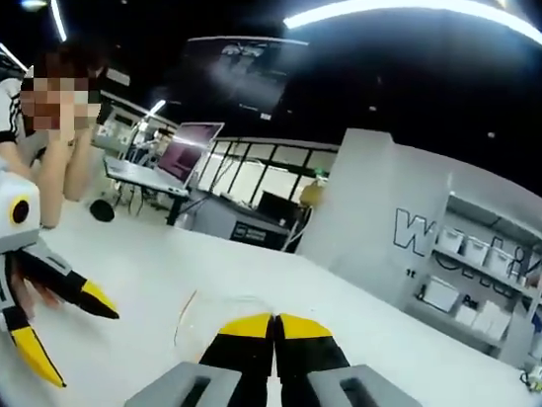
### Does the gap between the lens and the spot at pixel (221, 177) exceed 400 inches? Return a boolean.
false

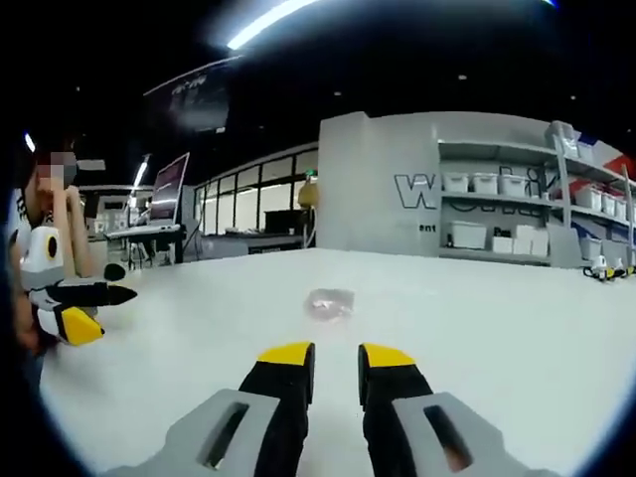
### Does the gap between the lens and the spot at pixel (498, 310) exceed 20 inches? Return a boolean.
false

